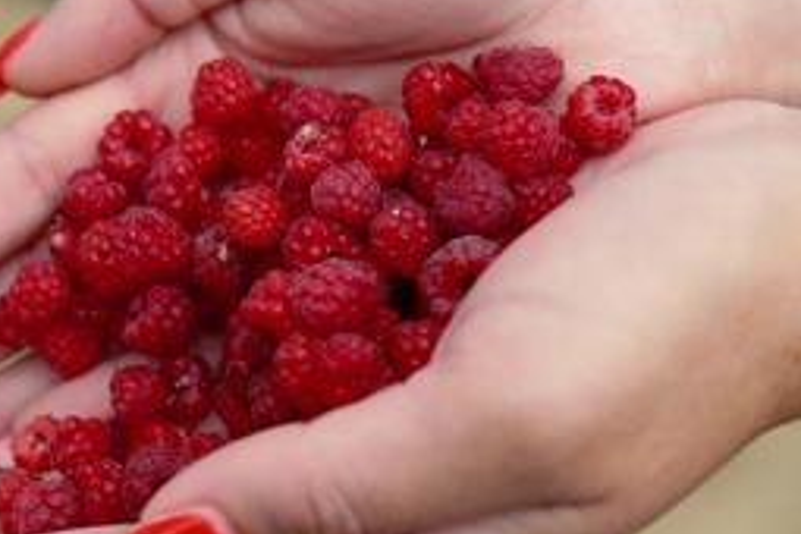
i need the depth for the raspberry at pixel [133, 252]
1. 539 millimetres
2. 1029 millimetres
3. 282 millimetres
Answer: 3
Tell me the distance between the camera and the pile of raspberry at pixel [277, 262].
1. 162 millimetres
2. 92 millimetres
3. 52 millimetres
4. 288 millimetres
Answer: 4
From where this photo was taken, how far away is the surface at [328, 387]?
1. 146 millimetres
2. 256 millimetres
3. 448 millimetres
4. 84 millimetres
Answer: 2
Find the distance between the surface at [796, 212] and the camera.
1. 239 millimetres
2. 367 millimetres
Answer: 1
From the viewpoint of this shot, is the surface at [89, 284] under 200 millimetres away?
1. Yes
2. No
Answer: 2
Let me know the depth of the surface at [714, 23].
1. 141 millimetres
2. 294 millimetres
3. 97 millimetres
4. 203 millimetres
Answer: 2
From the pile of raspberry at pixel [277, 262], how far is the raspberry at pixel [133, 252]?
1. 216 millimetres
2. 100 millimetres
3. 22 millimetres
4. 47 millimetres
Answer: 3
